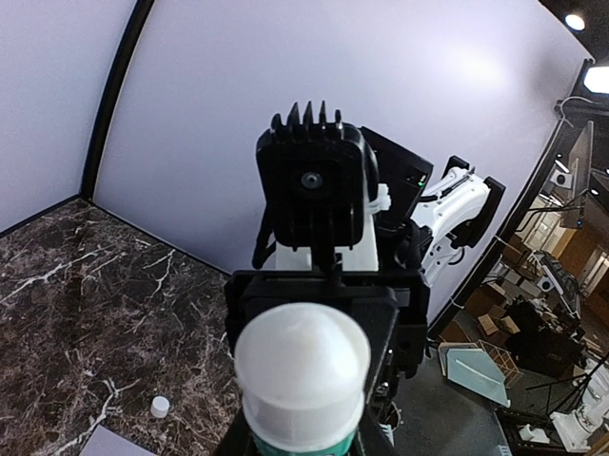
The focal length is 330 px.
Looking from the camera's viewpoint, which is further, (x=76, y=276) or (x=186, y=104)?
(x=186, y=104)

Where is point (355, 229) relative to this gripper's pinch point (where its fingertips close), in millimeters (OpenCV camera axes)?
(20, -54, 31)

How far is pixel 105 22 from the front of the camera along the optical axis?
0.52 meters

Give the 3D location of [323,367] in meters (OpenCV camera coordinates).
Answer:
(0.004, 0.021, 0.047)

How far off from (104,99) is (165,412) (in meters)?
0.81

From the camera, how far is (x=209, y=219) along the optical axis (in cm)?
76.5

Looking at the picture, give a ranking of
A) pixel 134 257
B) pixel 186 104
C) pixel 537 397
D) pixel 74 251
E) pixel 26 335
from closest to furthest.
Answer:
pixel 26 335, pixel 74 251, pixel 134 257, pixel 186 104, pixel 537 397

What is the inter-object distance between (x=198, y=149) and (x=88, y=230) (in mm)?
310

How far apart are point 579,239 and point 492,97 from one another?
496.2 cm

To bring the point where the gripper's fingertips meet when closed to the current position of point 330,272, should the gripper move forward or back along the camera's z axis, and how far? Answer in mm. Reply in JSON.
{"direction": "forward", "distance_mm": 67}

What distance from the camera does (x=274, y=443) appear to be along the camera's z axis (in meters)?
0.05

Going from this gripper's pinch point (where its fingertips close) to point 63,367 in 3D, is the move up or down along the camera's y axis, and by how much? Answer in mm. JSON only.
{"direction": "down", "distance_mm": 137}

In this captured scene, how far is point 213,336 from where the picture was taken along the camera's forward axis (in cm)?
55.0

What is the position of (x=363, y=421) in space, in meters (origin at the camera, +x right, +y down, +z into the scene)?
(0.016, 0.047, 0.070)

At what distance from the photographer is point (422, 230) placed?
29.4cm

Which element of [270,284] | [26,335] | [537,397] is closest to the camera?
[270,284]

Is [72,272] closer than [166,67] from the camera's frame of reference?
Yes

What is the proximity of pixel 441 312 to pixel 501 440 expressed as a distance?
38.0 cm

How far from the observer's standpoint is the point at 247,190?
0.73 m

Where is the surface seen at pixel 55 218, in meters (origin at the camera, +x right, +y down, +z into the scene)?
(-0.532, -0.023, 0.587)

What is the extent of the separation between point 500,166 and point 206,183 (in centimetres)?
68.4

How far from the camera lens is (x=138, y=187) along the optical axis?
757 mm

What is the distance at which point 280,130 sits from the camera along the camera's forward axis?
103 millimetres

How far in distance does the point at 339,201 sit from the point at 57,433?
0.42 meters

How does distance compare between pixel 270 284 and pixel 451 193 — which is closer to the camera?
pixel 270 284

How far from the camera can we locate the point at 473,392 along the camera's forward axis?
2.299 ft

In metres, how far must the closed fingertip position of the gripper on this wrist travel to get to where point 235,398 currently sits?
0.43
